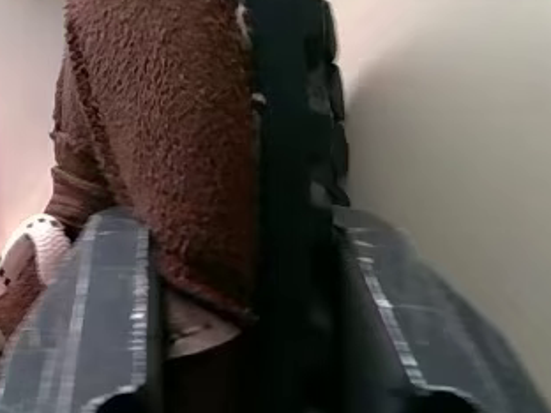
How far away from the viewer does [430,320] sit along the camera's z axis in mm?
71

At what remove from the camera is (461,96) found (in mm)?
126

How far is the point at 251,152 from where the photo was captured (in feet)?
0.254

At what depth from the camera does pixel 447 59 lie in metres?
0.129

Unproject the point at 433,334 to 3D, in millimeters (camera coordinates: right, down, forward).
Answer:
(15, 12, 69)

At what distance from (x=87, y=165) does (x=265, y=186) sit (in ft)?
0.113

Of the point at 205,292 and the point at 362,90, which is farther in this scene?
the point at 362,90

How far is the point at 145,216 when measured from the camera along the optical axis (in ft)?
0.271

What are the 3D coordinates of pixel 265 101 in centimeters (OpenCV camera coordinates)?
(-0.1, -1.2, 8.0)

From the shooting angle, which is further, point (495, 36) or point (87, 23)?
point (495, 36)

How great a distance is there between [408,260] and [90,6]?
2.10 inches

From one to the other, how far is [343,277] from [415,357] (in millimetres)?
16

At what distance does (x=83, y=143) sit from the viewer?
0.099 metres

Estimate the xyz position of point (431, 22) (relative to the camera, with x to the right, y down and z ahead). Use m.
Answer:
(0.028, -0.034, 0.132)

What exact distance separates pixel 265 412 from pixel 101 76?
0.047 metres

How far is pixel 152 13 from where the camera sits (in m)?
0.085

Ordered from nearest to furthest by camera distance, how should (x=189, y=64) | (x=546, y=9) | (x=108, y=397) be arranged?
(x=108, y=397) < (x=189, y=64) < (x=546, y=9)

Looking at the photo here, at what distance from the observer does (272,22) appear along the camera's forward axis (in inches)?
3.27

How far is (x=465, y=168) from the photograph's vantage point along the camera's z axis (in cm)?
12.2

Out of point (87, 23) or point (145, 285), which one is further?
point (87, 23)

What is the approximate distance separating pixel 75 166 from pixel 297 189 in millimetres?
40

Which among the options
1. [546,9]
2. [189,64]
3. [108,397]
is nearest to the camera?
[108,397]

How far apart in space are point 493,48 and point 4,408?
0.325 ft
